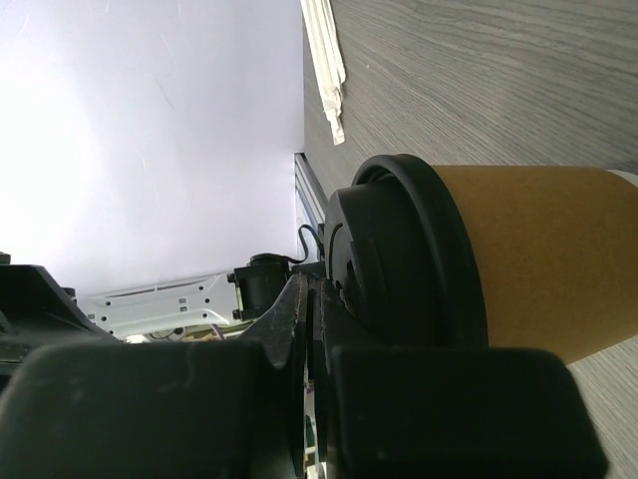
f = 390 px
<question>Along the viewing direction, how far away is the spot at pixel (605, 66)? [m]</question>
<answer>0.141 m</answer>
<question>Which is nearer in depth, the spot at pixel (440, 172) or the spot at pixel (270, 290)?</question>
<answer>the spot at pixel (440, 172)</answer>
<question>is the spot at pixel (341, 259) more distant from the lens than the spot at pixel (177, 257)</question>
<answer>no</answer>
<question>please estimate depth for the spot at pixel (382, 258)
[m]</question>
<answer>0.098 m</answer>
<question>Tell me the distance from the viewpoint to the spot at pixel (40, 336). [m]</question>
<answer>0.131 m</answer>
